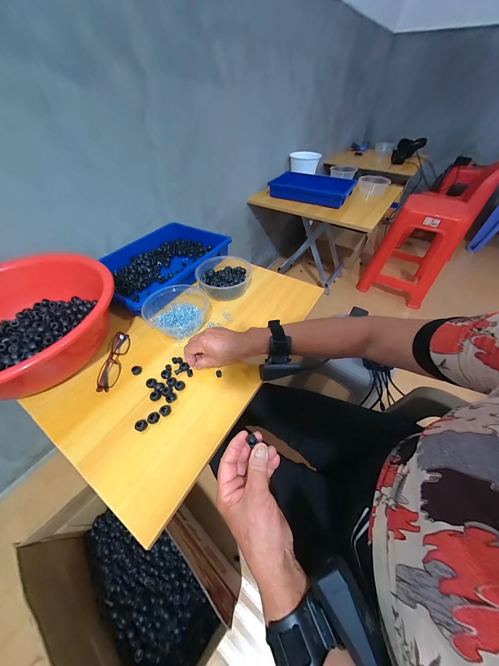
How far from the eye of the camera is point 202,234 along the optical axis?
2.325 ft

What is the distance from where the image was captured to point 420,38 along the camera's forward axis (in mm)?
1425

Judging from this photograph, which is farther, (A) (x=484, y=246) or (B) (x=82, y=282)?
(A) (x=484, y=246)

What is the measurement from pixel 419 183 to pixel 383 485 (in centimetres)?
208.4

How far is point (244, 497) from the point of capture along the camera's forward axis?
0.241 m

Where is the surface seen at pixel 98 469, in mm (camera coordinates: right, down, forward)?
(-217, 198, 317)

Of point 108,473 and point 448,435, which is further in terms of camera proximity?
point 108,473

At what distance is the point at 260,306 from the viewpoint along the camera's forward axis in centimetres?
57.6

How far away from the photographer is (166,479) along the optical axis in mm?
313

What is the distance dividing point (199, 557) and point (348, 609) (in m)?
0.365

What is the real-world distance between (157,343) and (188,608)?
21.51 inches

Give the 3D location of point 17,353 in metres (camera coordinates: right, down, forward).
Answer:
(-0.405, 0.036, 0.384)

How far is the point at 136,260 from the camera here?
2.106 feet

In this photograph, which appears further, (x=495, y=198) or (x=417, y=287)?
(x=495, y=198)

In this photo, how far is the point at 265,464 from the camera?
0.258 m

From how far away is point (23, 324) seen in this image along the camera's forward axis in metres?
0.445

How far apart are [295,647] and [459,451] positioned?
0.216 metres

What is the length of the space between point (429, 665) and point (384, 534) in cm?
9.4

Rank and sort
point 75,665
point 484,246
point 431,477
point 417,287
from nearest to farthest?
1. point 431,477
2. point 75,665
3. point 417,287
4. point 484,246

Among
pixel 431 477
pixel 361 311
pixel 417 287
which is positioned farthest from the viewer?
pixel 417 287

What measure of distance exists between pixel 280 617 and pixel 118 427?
1.005ft

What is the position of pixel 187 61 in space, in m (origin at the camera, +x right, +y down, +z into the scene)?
(-0.170, -0.743, 0.601)

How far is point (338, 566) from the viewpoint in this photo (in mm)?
203
